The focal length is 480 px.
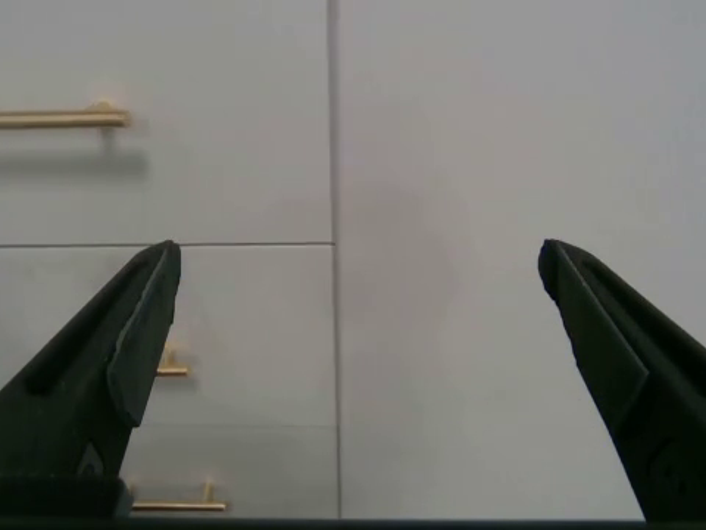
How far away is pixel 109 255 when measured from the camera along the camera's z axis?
0.380 meters

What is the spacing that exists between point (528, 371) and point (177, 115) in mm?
402

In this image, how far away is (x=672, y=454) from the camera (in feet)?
0.274

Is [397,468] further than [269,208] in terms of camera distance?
Yes

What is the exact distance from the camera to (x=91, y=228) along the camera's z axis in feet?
1.197

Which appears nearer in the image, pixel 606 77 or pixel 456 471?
pixel 606 77

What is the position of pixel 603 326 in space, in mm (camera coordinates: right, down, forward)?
(52, 13, 102)

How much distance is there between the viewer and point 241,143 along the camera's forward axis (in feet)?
1.091

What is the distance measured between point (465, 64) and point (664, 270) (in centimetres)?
26.2

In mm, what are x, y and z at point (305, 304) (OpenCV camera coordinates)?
(-43, 34, 422)

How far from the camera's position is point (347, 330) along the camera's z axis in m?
0.447

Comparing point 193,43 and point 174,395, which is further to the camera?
point 174,395

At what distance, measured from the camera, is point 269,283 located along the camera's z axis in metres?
0.407

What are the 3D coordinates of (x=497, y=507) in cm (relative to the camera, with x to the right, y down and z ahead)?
(19.8, 33.3, 66.6)

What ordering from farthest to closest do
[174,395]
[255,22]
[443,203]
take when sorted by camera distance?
[174,395]
[443,203]
[255,22]

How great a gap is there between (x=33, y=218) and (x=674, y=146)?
1.579 ft

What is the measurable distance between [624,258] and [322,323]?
0.864 ft

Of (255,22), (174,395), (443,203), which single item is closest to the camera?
(255,22)

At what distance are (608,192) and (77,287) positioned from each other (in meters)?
0.438

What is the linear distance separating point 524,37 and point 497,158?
8.1 cm

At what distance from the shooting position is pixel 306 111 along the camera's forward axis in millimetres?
321

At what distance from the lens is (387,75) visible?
12.25 inches

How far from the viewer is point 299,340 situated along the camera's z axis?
0.448 metres
